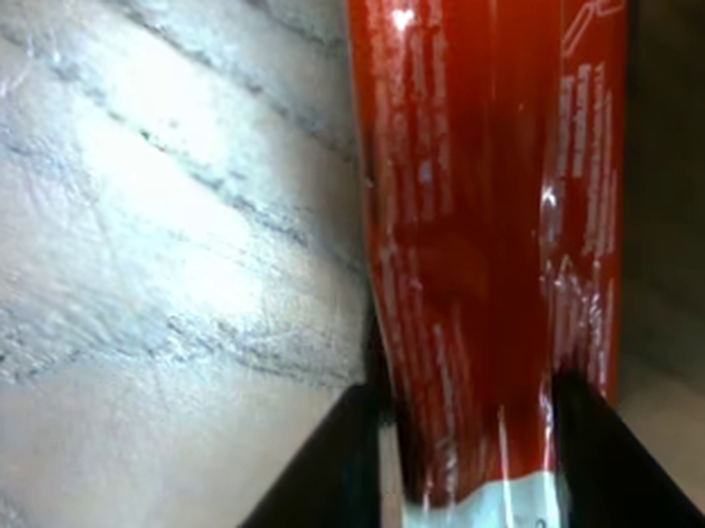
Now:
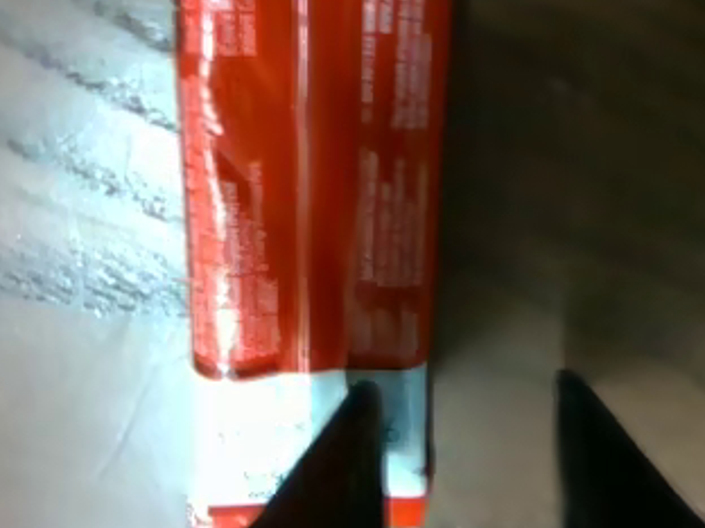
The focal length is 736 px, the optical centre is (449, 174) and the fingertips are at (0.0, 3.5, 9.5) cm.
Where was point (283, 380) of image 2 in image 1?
[489, 489]
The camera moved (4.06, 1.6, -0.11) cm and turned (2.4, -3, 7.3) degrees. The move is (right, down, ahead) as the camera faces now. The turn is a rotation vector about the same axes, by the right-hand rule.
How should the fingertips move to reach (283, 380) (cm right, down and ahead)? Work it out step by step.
In image 1: (489, 489)
Lens distortion: small
Without the rotation = (489, 489) rotated by (-2.4, 3, -7.3) degrees = (572, 518)
Parallax in x = 572 - 283 = 289 px
Pixels from centre = 572 - 449 = 123 px
Depth = (focal length · move right - pixels from centre · move ahead) / parallax = (736 · 4.06 - 123 · (-0.11)) / 289 = (2988.16 - (-13.53)) / 289 = 3001.69 / 289 = 10.4 cm
Right of the camera = (x - centre x) · depth / focal length = (283 - 449) · 10.4 / 736 = -2.3 cm
Down from the camera = (y - centre y) · depth / focal length = (380 - 174) · 10.4 / 736 = 2.9 cm
From the fingertips = (right, down, depth) - fingertips = (-2.3, 2.9, 10.4) - (0.0, 3.5, 9.5) = (-2.3, -0.6, 0.9) cm
Would the fingertips close on that exact spot? maybe
